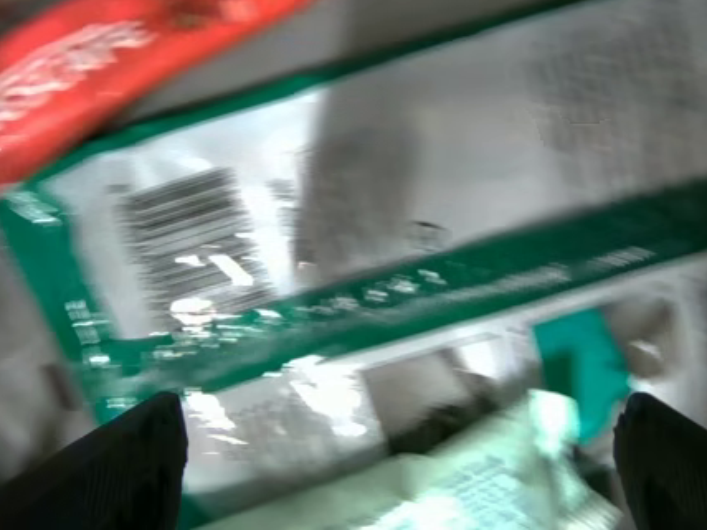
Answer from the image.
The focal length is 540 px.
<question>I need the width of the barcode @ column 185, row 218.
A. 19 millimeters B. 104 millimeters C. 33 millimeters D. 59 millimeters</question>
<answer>C</answer>
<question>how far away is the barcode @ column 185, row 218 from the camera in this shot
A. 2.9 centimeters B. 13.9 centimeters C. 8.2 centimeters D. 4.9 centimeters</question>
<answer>B</answer>
